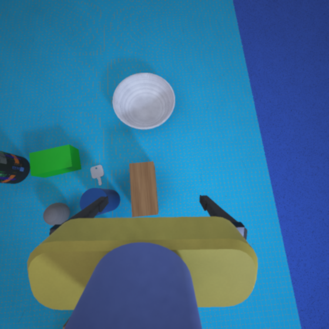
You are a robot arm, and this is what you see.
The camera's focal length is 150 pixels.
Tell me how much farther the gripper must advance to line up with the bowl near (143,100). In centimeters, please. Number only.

23.3

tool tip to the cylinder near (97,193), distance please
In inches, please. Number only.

5.2

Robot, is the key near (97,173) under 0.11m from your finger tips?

no

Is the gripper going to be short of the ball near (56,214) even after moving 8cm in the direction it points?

yes

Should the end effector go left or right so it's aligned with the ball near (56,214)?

left

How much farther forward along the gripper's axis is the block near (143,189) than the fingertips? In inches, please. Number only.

4.0

